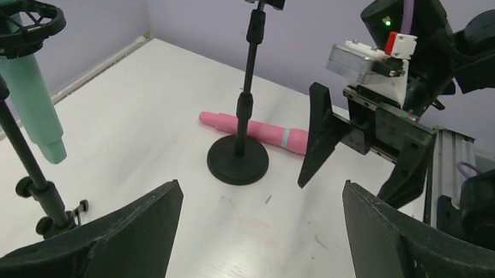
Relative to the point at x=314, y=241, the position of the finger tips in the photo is higher.
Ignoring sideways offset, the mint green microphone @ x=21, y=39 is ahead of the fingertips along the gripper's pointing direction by 152 mm.
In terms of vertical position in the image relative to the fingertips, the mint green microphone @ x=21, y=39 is further up.
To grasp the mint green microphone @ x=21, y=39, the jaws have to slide left.
